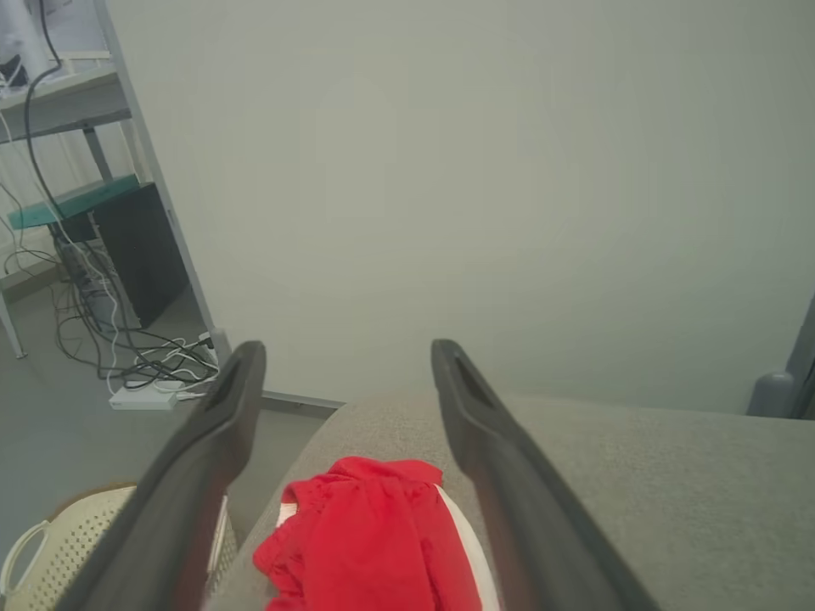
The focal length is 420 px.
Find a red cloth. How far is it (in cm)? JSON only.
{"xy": [363, 554], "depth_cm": 20.8}
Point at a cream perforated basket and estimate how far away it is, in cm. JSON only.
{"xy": [76, 527], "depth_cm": 64.8}
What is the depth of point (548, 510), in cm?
6.2
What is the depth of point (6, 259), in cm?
198.8
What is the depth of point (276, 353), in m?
0.88
